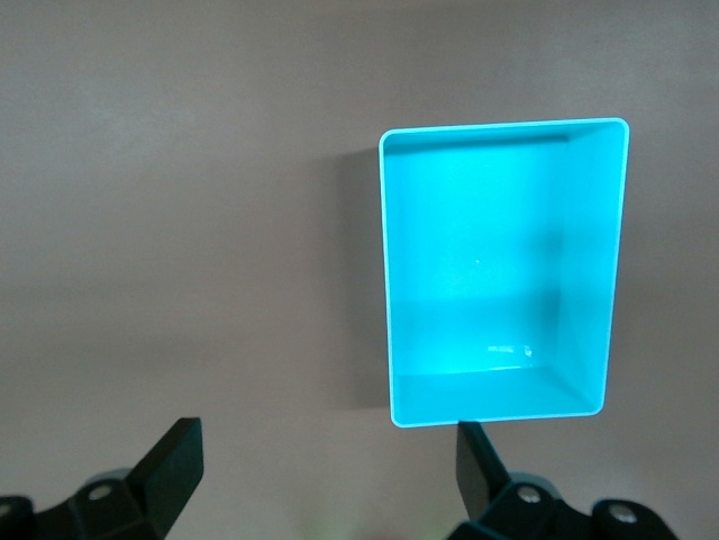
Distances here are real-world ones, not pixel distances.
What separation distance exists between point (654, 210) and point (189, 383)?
56.6 cm

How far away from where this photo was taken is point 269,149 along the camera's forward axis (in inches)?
17.59

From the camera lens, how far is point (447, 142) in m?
0.44

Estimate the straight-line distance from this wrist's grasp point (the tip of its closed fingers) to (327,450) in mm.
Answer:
414

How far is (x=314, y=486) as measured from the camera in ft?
1.82

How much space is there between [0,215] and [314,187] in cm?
33.9

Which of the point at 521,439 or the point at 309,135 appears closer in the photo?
the point at 309,135

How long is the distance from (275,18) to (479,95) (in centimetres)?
21.5

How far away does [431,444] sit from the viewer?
546mm

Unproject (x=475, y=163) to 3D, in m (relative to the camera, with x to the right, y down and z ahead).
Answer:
(0.120, -0.114, 0.458)

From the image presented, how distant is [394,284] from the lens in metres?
0.49

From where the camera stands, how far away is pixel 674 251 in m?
0.48

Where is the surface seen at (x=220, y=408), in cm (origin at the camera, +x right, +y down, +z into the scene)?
(-17.2, 16.6, 52.5)

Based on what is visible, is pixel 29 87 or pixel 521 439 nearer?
pixel 29 87

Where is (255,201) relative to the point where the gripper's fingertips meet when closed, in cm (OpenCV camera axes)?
(-10.2, -13.4, 29.7)

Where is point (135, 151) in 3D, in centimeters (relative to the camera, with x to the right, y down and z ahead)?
(-23.5, -12.5, 44.7)

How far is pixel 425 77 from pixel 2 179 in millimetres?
453

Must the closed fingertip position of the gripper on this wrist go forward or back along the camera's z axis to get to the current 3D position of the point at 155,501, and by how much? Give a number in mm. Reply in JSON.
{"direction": "back", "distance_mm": 46}

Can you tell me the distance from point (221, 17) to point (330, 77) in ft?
0.39

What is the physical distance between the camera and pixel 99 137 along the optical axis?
444 mm

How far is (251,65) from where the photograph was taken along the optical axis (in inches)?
16.85

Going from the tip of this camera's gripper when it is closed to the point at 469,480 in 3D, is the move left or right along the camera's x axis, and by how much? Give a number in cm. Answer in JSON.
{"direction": "right", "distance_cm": 4.3}

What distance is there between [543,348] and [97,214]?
525mm

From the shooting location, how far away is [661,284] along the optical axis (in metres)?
0.49
